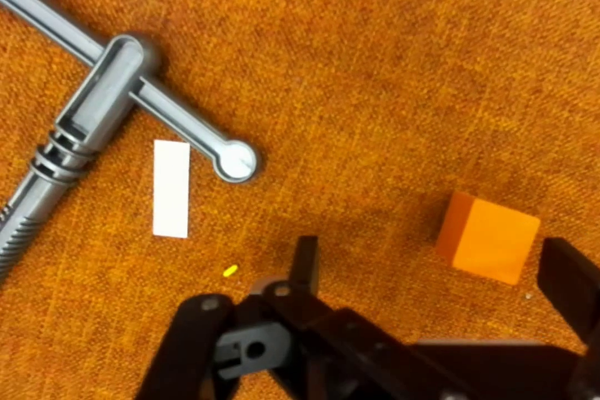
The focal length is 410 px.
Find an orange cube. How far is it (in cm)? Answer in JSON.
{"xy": [487, 234], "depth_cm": 13.9}
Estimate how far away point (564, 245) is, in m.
0.148
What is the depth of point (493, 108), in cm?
16.0
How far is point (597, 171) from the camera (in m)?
0.165
